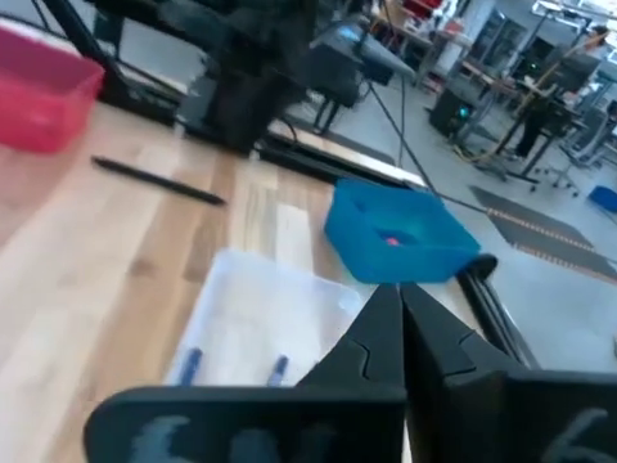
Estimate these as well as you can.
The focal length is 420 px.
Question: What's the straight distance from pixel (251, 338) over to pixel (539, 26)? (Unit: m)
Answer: approximately 5.006 metres

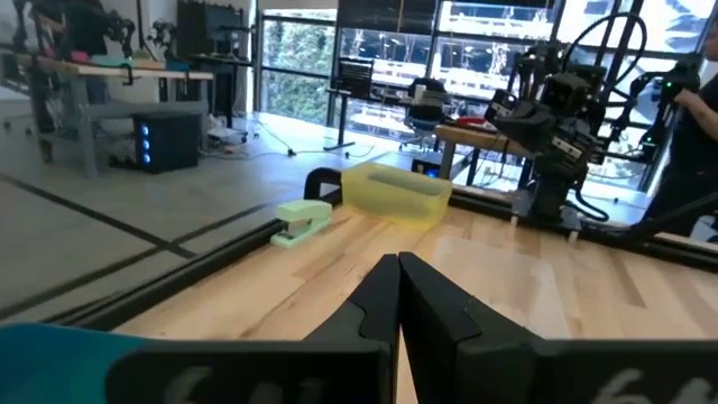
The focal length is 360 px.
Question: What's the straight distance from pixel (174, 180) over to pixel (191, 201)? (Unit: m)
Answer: approximately 0.503 metres

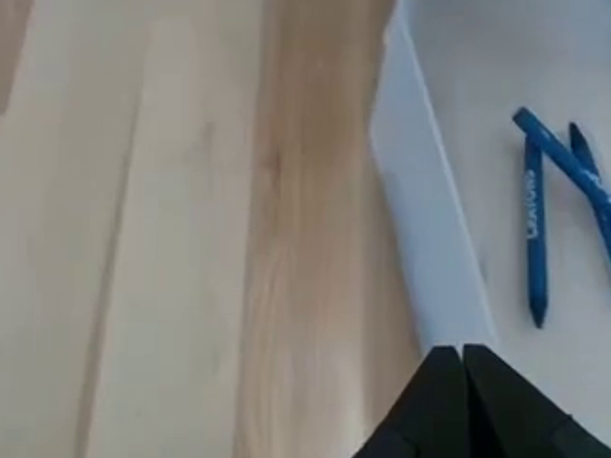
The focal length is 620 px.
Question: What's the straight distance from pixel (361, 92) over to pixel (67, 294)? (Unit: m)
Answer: approximately 0.142 metres

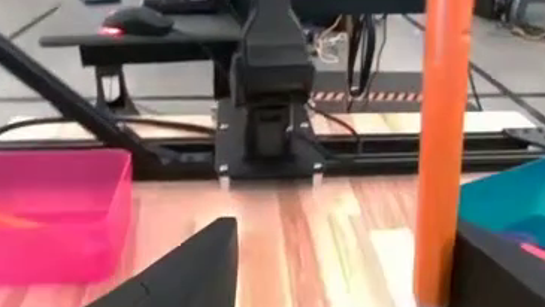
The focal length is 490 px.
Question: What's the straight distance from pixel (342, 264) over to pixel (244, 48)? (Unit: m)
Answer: approximately 0.238 metres

